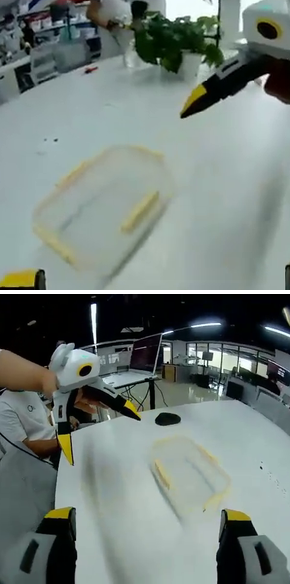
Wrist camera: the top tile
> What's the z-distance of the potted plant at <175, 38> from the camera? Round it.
Close to 67 centimetres.
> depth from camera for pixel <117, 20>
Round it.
That's 129 centimetres.
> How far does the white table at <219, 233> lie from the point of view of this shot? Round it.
Depth: 25 centimetres.
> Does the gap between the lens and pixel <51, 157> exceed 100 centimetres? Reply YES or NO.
NO
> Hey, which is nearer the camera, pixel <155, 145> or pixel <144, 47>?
The nearer one is pixel <155, 145>.
